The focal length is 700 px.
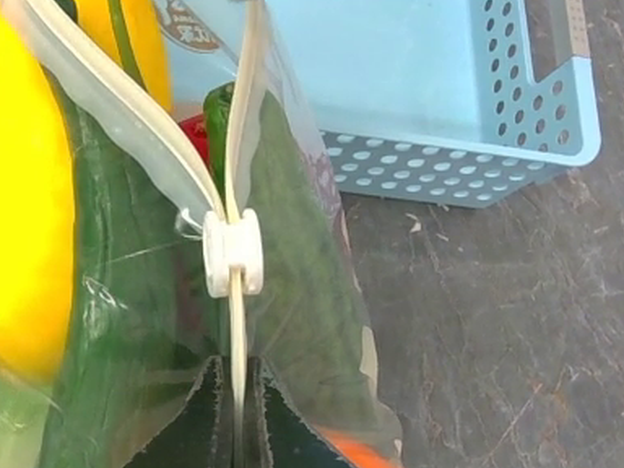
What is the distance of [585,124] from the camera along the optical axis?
0.375 m

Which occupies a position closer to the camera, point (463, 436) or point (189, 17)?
point (189, 17)

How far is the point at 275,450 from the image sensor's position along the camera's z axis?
0.300 feet

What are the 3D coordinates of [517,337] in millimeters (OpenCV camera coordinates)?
(120, 61, 422)

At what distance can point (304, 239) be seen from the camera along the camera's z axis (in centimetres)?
16.5

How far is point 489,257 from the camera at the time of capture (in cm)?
43.4

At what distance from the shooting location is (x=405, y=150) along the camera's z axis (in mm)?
347

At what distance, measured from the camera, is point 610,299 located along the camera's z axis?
454 mm

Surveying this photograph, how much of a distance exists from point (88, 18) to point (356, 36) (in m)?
0.298

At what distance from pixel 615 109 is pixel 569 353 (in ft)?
0.602

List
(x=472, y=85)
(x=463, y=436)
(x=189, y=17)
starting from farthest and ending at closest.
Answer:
(x=472, y=85) → (x=463, y=436) → (x=189, y=17)

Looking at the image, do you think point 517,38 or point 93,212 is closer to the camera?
point 93,212

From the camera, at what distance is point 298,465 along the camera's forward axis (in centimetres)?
8.7

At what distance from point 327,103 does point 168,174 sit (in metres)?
0.298

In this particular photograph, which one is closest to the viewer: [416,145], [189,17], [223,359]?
[223,359]

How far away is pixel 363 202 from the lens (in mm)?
416

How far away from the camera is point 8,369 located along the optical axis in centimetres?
16.4

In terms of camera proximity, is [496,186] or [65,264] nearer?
[65,264]

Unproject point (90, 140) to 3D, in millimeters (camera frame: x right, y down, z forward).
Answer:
(-46, -19, 144)

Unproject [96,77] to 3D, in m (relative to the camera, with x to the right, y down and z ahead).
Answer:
(-0.042, -0.031, 0.137)

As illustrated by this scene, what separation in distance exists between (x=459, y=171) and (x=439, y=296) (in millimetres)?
76

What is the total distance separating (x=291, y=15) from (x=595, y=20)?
0.234 meters
